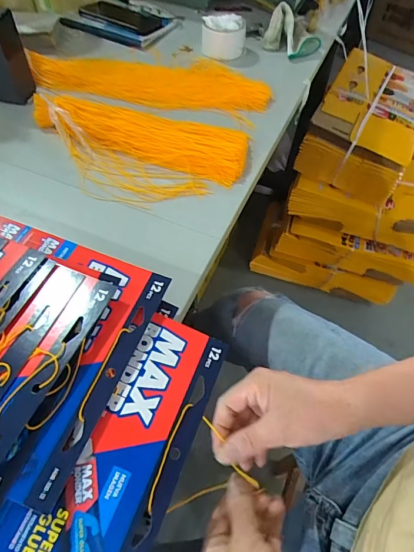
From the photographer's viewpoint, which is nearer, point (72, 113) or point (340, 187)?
point (72, 113)

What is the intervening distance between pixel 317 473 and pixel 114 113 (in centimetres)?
55.4

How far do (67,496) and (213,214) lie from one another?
352 millimetres

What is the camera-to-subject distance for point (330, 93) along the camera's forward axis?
98.0 cm

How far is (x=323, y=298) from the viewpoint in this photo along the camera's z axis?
1.37m

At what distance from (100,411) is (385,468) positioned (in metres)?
0.28

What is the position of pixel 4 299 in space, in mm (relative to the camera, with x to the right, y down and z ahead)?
(-190, 22, 352)

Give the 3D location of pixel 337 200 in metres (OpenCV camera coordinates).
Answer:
(0.355, -0.205, 1.017)

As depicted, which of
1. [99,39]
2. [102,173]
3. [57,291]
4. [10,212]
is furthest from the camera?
[99,39]

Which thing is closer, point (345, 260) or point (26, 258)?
point (26, 258)

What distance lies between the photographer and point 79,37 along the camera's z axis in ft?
2.51

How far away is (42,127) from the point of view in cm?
58.1

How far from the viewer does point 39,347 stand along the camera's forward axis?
0.33m

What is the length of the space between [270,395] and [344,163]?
0.82 m

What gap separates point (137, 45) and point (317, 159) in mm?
523

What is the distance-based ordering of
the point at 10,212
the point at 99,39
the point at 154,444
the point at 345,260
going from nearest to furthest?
the point at 154,444
the point at 10,212
the point at 99,39
the point at 345,260

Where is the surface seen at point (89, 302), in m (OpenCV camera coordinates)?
(-0.112, 0.025, 0.355)

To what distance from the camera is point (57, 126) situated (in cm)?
56.2

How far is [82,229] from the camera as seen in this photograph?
1.591 feet

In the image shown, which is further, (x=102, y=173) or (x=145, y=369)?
(x=102, y=173)

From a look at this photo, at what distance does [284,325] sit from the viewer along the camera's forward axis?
1.753 ft

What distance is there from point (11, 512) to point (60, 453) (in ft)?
0.16

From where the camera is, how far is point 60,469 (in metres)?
0.29
